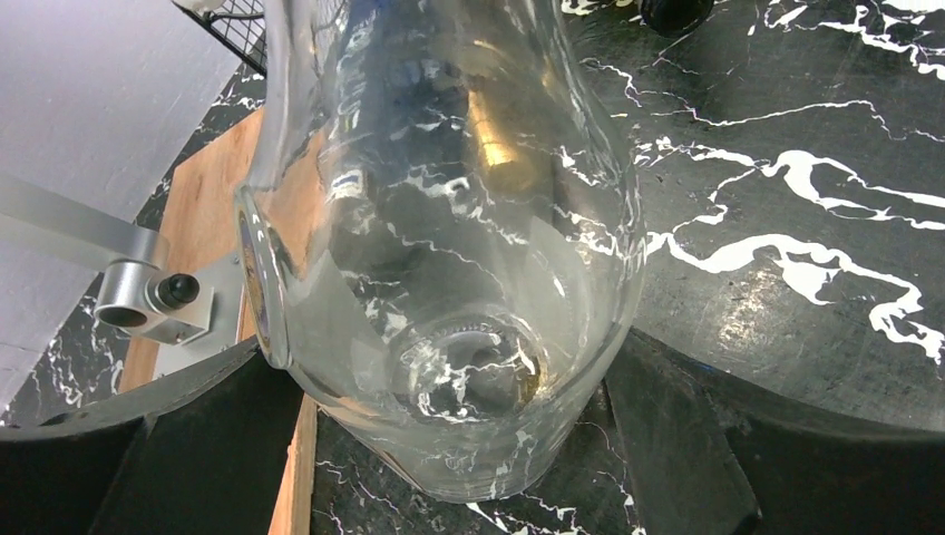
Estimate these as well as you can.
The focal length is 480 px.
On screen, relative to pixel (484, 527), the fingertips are higher.
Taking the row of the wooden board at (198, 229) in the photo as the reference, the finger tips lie below it.
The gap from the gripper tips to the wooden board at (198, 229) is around 0.380 meters.
